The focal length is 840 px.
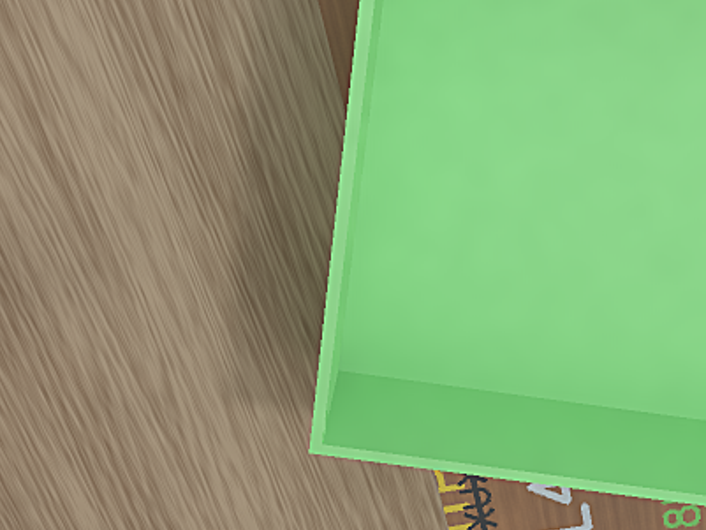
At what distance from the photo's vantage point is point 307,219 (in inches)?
14.04

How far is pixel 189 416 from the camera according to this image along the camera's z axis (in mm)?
394

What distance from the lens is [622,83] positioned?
1.060ft

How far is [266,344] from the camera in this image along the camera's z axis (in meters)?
0.378

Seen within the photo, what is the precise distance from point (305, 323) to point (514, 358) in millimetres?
93

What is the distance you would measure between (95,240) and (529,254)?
0.184 m

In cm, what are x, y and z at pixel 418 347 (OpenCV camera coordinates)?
(2.9, 3.6, 36.8)

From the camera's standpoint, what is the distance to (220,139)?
0.348 m

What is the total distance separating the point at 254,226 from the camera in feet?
1.180

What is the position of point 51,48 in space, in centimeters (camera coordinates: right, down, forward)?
(-11.8, -8.5, 34.2)

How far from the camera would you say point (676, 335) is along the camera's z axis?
1.169ft

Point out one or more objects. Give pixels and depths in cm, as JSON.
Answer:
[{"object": "bin", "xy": [661, 187], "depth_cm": 33.5}]

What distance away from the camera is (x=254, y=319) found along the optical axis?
1.228 ft
